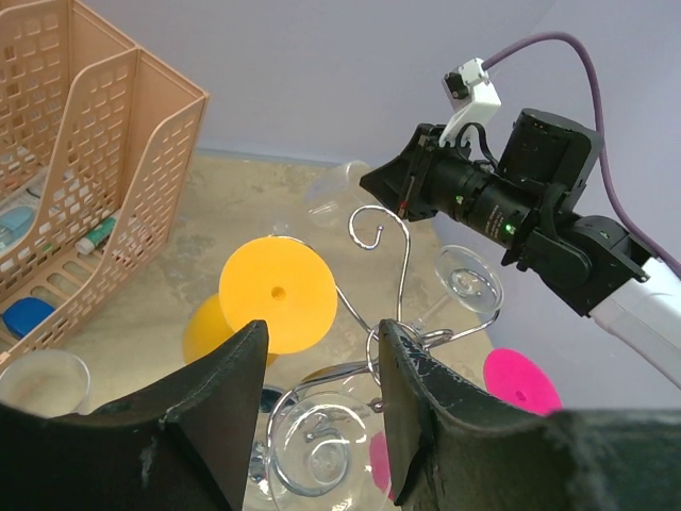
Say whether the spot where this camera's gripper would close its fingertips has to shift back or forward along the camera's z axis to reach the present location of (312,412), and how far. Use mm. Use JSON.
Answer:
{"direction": "forward", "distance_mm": 67}

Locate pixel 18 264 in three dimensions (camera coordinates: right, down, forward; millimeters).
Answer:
(-363, 6, 454)

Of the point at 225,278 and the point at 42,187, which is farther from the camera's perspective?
the point at 42,187

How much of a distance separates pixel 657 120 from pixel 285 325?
681 millimetres

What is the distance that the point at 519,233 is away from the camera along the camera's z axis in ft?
1.190

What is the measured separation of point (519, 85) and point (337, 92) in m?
0.362

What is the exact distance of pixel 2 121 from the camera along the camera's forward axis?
1.385ft

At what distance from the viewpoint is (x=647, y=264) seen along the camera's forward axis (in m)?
0.320

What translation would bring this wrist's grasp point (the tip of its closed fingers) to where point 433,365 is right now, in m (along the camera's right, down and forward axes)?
(0.029, 0.001, -0.049)

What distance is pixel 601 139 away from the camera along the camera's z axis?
331 mm

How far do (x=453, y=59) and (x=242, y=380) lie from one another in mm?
830

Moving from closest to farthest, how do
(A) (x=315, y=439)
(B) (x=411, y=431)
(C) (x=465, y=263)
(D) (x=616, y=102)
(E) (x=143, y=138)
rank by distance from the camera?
(B) (x=411, y=431), (A) (x=315, y=439), (C) (x=465, y=263), (E) (x=143, y=138), (D) (x=616, y=102)

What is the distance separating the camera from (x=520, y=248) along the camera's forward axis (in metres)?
0.368

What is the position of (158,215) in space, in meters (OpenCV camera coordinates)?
(-0.230, -0.053, 0.505)

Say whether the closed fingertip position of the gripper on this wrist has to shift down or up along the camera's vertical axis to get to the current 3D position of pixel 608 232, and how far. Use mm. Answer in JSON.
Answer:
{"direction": "up", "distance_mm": 46}

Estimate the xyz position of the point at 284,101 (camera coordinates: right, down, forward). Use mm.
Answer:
(-110, -283, 741)

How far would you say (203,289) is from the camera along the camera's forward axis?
0.603 metres

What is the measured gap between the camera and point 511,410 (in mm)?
71

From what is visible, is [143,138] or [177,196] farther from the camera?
[177,196]

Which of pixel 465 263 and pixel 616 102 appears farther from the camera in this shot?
pixel 616 102

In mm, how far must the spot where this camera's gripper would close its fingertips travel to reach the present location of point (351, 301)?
575

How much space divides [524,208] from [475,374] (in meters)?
0.486

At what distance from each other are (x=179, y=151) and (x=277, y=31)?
0.305 m

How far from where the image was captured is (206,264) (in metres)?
0.627

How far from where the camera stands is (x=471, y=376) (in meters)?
0.758

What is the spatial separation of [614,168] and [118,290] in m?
0.775

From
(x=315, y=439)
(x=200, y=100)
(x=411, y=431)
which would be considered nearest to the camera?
(x=411, y=431)
